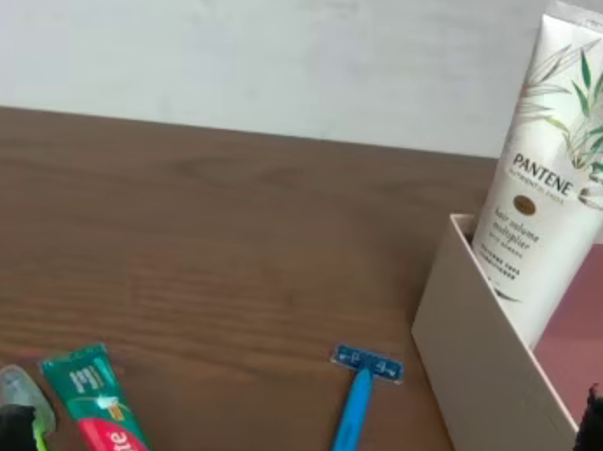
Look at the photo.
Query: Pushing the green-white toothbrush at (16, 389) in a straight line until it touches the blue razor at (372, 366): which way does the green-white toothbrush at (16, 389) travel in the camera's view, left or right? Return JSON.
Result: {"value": "right"}
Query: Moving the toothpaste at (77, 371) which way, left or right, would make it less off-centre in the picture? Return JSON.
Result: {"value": "right"}
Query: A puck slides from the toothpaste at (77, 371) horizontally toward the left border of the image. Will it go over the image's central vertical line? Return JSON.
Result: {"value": "no"}
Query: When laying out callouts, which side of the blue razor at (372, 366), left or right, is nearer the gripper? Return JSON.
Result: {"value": "left"}
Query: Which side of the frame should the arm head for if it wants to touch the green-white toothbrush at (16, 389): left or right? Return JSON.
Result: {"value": "left"}
